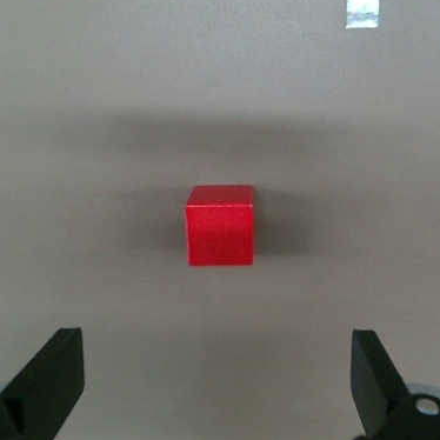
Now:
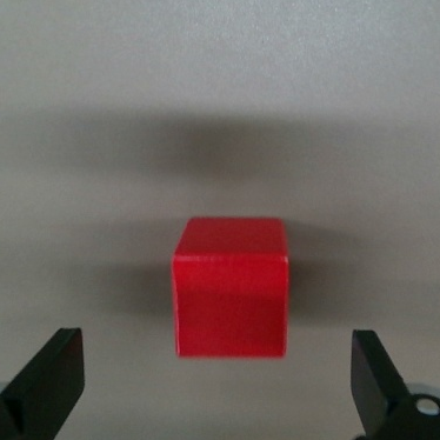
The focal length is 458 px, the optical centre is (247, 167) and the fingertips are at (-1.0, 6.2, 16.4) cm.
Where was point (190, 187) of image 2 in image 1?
[192, 165]
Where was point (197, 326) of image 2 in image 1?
[201, 246]
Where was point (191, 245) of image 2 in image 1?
[196, 199]
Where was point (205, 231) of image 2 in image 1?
[207, 194]
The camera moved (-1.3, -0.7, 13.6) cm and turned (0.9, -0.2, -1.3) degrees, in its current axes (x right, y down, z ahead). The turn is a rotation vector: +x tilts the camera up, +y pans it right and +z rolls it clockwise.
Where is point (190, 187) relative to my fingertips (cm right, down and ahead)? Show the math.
In image 1: (192, 165)
Lens distortion: small, but the point shifts too little to triangulate reliably
Depth by eye ≈ 23.3 cm
Right of the camera = (x - centre x) × depth / focal length = (190 - 247) × 23.3 / 458 = -2.9 cm
Down from the camera = (y - centre y) × depth / focal length = (187 - 167) × 23.3 / 458 = 1.0 cm
From the fingertips = (right, down, depth) - fingertips = (-2.9, 1.0, 23.3) - (-1.0, 6.2, 16.4) = (-1.9, -5.2, 6.9) cm
If I closed now, would that point be between the fingertips? no
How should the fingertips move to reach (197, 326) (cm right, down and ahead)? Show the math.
In image 1: (201, 246)
Lens distortion: small
Corrected for the turn = (201, 246) rotated by (-0.9, 0.2, 1.3) degrees = (201, 252)
Shift in y = 252 - 326 = -74 px
Pixels from centre = 252 - 167 = 85 px
Depth = (focal length × move down - pixels from centre × move ahead) / shift = (458 × (-0.7) - 85 × 13.6) / (-74) = (-320.6 - 1156) / (-74) = -1476.6 / (-74) = 20.0 cm
Right of the camera = (x - centre x) × depth / focal length = (197 - 247) × 20.0 / 458 = -2.2 cm
Down from the camera = (y - centre y) × depth / focal length = (326 - 167) × 20.0 / 458 = 6.9 cm
From the fingertips = (right, down, depth) - fingertips = (-2.2, 6.9, 20.0) - (-1.0, 6.2, 16.4) = (-1.2, 0.7, 3.6) cm
If I closed now, would that point be between the fingertips? no
